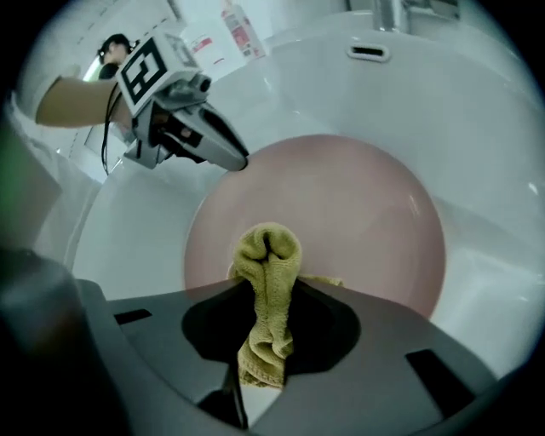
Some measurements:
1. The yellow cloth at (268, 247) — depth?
Its depth is about 9 centimeters.
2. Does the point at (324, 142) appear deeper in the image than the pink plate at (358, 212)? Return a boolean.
true
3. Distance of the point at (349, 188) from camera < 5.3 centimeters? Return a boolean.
false
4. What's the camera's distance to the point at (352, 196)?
Close to 13 centimeters.
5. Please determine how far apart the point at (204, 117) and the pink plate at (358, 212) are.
Close to 21 centimeters.
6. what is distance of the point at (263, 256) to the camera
Looks like 9 centimeters.
